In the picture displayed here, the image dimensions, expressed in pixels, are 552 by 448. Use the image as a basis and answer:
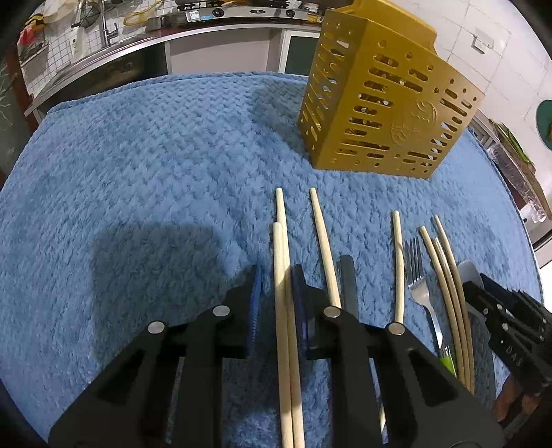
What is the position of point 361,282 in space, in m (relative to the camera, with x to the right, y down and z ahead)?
(0.058, 0.042, 0.130)

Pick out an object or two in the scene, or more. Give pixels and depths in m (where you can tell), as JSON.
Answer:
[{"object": "yellow slotted utensil holder", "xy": [386, 103], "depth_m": 0.125}, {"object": "blue towel", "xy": [138, 172], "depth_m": 0.151}, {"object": "dark flat utensil", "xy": [348, 286], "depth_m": 0.126}, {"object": "sink", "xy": [104, 45]}]

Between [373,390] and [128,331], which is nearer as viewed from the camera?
[373,390]

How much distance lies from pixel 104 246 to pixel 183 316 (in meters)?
0.079

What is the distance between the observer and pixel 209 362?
0.156 feet

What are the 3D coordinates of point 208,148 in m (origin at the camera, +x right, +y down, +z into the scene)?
(-0.058, -0.062, 0.173)

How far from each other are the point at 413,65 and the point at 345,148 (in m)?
0.089

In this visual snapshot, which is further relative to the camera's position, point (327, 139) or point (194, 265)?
point (327, 139)

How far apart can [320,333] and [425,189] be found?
20.9cm

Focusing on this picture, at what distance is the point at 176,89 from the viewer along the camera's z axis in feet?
0.751

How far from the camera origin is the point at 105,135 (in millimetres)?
171

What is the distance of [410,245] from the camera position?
0.150 m

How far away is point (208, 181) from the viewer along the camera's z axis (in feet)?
0.509

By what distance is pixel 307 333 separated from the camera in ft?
0.220

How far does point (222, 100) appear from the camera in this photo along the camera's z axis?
0.218 metres

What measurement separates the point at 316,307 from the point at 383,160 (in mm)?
153

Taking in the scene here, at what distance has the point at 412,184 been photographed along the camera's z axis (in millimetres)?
190

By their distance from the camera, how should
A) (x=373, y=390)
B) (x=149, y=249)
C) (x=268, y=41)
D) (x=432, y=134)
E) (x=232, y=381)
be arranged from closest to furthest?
(x=373, y=390), (x=232, y=381), (x=149, y=249), (x=432, y=134), (x=268, y=41)
